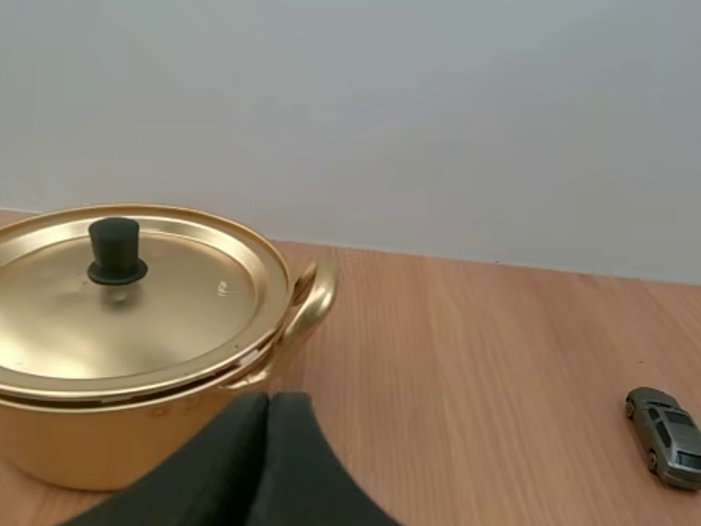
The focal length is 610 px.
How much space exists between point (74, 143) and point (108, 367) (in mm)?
294

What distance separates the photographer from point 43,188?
490mm

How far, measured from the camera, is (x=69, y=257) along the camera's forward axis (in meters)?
0.300

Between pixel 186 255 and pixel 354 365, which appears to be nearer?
pixel 186 255

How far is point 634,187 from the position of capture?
1.546 feet

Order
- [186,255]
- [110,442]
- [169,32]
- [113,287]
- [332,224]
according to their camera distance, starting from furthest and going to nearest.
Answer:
[332,224] → [169,32] → [186,255] → [113,287] → [110,442]

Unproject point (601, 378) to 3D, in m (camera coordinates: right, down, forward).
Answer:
(0.158, 0.073, 0.385)

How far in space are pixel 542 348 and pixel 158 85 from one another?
32.9 cm

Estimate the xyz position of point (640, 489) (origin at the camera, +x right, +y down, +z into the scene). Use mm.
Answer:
(146, 114, 307)

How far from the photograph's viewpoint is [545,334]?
0.423m

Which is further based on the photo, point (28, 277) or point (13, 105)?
point (13, 105)

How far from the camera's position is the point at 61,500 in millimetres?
265

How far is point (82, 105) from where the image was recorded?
454 millimetres

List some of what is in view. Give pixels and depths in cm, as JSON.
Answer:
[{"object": "pot", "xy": [85, 445], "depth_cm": 24.2}, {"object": "lid", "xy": [16, 315], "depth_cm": 25.8}, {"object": "black knob", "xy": [116, 251], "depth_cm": 27.2}]

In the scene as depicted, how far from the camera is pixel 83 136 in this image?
0.466 metres

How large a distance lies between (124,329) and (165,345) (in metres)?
0.020

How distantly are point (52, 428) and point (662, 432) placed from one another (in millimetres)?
291

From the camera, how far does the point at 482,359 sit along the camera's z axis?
0.389 m
